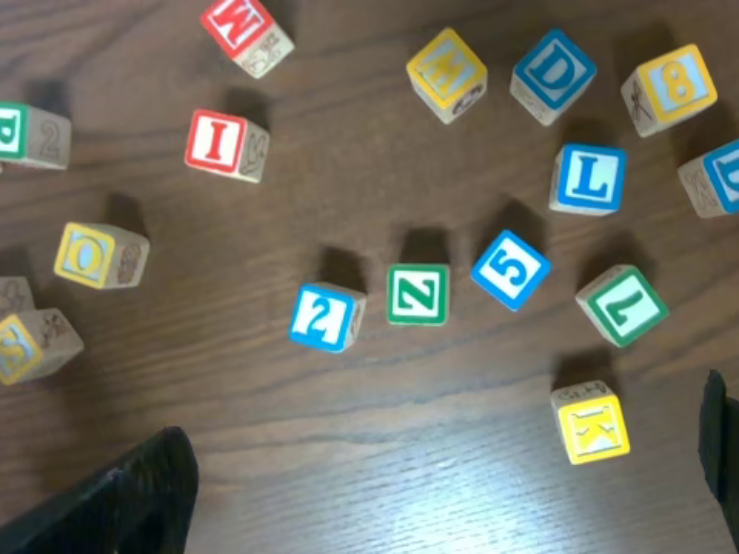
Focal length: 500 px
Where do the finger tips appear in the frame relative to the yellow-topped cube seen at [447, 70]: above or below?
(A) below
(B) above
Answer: A
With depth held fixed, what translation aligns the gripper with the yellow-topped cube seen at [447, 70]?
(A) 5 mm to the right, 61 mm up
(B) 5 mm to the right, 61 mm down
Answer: A
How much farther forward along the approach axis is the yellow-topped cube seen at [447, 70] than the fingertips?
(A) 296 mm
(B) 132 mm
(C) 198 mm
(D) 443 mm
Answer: C
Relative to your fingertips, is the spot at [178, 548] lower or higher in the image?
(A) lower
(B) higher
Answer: A
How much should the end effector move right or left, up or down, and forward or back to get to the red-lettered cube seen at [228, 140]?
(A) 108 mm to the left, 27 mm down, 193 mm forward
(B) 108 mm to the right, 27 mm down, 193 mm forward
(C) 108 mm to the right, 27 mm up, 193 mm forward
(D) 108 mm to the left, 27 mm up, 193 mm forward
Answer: D
